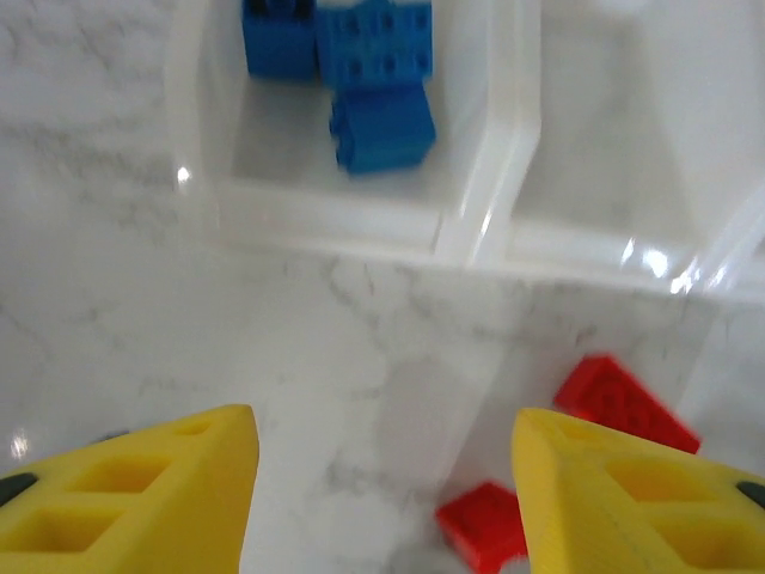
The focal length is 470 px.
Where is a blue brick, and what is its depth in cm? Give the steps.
Pixel: (277, 26)
Edges: (245, 41), (314, 41)
Size in the image = 314 − 245 = 69 px
Actual size ≈ 3.1 cm
Distance = focal length × actual size / size in the image = 470 × 3.1 / 69 = 21.1 cm
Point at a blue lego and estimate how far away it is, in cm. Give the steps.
Pixel: (375, 42)
Edges: (318, 48), (431, 39)
Size in the image = √((431 − 318)² + (48 − 39)²) = 113 px
Actual size ≈ 4.9 cm
Distance = focal length × actual size / size in the image = 470 × 4.9 / 113 = 20.4 cm
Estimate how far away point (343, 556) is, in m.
0.20
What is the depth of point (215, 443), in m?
0.08
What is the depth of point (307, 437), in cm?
21.0
